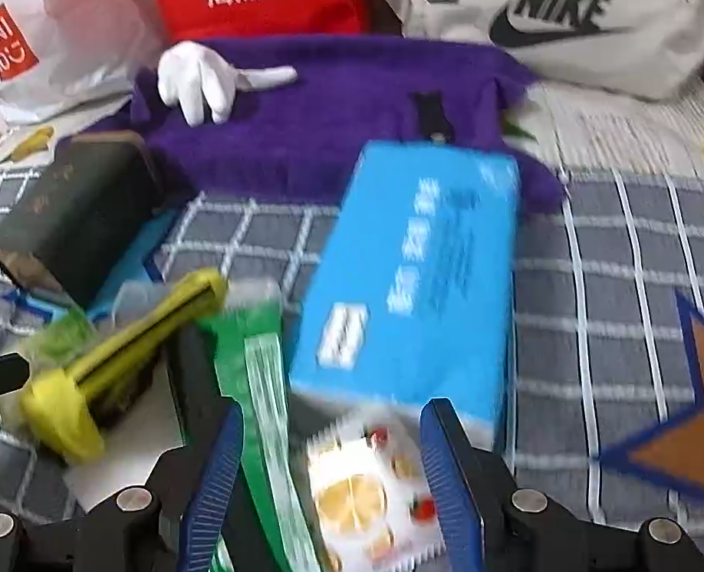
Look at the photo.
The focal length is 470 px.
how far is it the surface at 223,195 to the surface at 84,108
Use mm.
About 317 mm
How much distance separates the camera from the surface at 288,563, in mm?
About 164 mm
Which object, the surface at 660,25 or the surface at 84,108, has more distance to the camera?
The surface at 84,108
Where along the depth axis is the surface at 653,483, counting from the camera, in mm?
About 172 mm
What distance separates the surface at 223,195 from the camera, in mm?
About 332 mm
